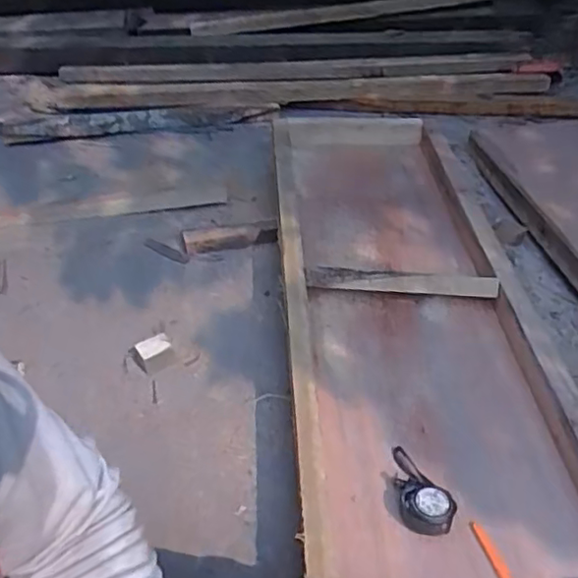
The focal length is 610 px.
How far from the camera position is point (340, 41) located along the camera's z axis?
6.118 ft

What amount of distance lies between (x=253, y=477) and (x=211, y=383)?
206mm

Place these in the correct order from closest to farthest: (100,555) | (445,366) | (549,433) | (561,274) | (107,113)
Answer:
(100,555)
(549,433)
(445,366)
(561,274)
(107,113)

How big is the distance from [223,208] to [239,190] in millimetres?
120

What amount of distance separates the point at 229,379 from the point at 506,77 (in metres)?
1.239

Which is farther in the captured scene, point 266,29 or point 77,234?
point 266,29

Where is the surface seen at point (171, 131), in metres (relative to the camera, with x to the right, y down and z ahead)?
(-0.304, -0.409, 1.617)

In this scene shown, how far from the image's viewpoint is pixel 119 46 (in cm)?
189.8

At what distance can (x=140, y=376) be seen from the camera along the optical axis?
3.319 ft

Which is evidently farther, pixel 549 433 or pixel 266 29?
pixel 266 29

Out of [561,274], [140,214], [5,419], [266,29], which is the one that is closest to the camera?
[5,419]

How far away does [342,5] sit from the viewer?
1.985 metres

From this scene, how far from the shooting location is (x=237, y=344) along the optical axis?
1.084 metres

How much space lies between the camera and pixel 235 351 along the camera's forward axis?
1.073m

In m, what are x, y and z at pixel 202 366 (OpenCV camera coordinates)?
(-0.148, 0.132, 1.047)

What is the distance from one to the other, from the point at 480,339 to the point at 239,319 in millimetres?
426

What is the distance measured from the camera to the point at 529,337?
0.986 metres

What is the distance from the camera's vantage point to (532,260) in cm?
121.1

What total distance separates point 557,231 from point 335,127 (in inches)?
22.00

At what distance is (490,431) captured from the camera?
0.856m

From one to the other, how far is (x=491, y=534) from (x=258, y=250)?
694 millimetres

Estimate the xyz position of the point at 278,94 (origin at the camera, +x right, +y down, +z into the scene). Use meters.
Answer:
(-0.027, -0.514, 1.643)
